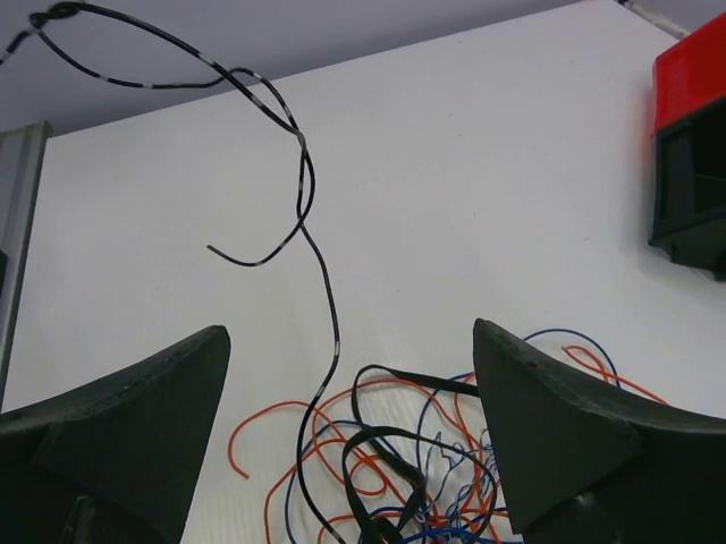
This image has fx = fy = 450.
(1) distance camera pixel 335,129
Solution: 44.9 cm
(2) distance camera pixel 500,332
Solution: 12.9 cm
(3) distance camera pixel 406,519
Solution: 23.4 cm
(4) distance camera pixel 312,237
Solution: 36.5 cm
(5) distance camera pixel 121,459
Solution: 8.5 cm
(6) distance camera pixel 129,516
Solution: 8.8 cm
